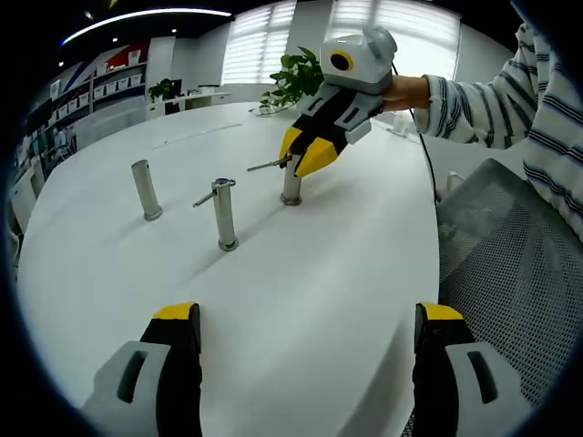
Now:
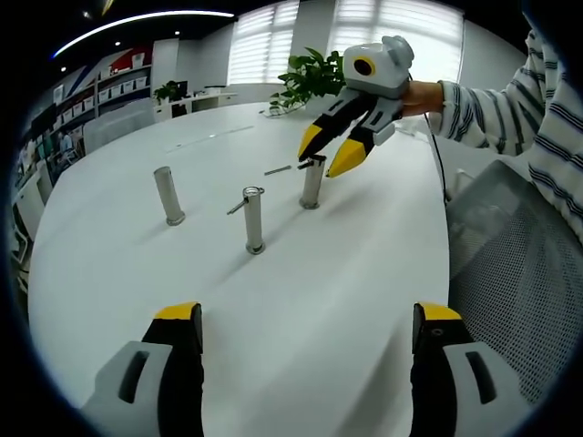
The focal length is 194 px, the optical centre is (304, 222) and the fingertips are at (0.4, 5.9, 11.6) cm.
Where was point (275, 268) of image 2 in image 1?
[248, 264]
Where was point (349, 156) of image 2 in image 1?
[319, 155]
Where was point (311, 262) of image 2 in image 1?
[288, 260]
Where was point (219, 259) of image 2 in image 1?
[191, 255]
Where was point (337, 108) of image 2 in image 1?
[317, 107]
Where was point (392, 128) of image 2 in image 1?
[367, 126]
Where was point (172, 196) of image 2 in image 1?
[150, 191]
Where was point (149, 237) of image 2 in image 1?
[127, 232]
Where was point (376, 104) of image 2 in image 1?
[353, 100]
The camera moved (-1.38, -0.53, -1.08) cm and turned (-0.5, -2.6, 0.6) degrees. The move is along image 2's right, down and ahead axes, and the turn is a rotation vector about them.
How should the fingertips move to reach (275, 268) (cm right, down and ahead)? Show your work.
Match in image 1: (248, 264)
Lens distortion: too large to triangulate
Depth ≈ 16.8 cm
Right of the camera = (x − centre x) × depth ÷ focal length = (275 − 304) × 16.8 ÷ 194 = -2.5 cm
Down from the camera = (y − centre y) × depth ÷ focal length = (268 − 222) × 16.8 ÷ 194 = 4.0 cm
Offset = (right, down, depth) − fingertips = (-2.5, 4.0, 16.8) − (0.4, 5.9, 11.6) = (-2.9, -1.9, 5.2) cm
Between the fingers? no
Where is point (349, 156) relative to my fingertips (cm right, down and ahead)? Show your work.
Match in image 1: (319, 155)
Lens distortion: too large to triangulate
Depth ≈ 18.8 cm
Right of the camera ≈ 4.7 cm
Down from the camera ≈ -6.9 cm
Offset = (right, down, depth) − fingertips = (4.7, -6.9, 18.8) − (0.4, 5.9, 11.6) = (4.3, -12.8, 7.2) cm
Between the fingers? no
